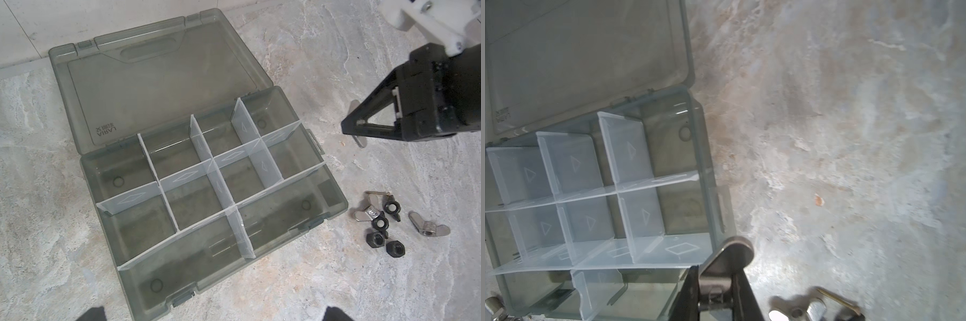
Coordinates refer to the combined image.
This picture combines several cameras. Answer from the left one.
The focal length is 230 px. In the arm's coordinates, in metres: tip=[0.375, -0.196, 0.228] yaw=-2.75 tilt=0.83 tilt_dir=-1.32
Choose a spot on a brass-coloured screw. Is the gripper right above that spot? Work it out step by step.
Brass-coloured screw: at (377, 193)
Where the gripper would land: (189, 294)
Gap right in the image ~ 0.308 m
Gap up in the image ~ 0.135 m
Image right, in the arm's axes = (cos(yaw), sin(yaw)) = (cos(-2.75), sin(-2.75)) = (-0.924, -0.382)
Image up, in the arm's axes = (-sin(yaw), cos(yaw)) = (0.382, -0.924)
Move = gap right * image right + gap up * image up = 0.308 * (-0.924, -0.382) + 0.135 * (0.382, -0.924) = (-0.233, -0.242) m
Target = tip + move = (0.375, -0.196) + (-0.233, -0.242) = (0.142, -0.438) m
Distance to move = sqrt((-0.233)**2 + (-0.242)**2) = 0.336 m
Lined up (within 0.02 m)? 0.336 >= 0.02, so no
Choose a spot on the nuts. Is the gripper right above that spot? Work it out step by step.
Nuts: at (377, 223)
Where the gripper would land: (189, 294)
Gap right in the image ~ 0.295 m
Gap up in the image ~ 0.087 m
Image right, in the arm's axes = (cos(yaw), sin(yaw)) = (cos(-2.75), sin(-2.75)) = (-0.924, -0.382)
Image up, in the arm's axes = (-sin(yaw), cos(yaw)) = (0.382, -0.924)
Move = gap right * image right + gap up * image up = 0.295 * (-0.924, -0.382) + 0.087 * (0.382, -0.924) = (-0.239, -0.193) m
Target = tip + move = (0.375, -0.196) + (-0.239, -0.193) = (0.136, -0.389) m
Distance to move = sqrt((-0.239)**2 + (-0.193)**2) = 0.307 m
Lined up (within 0.02 m)? 0.307 >= 0.02, so no
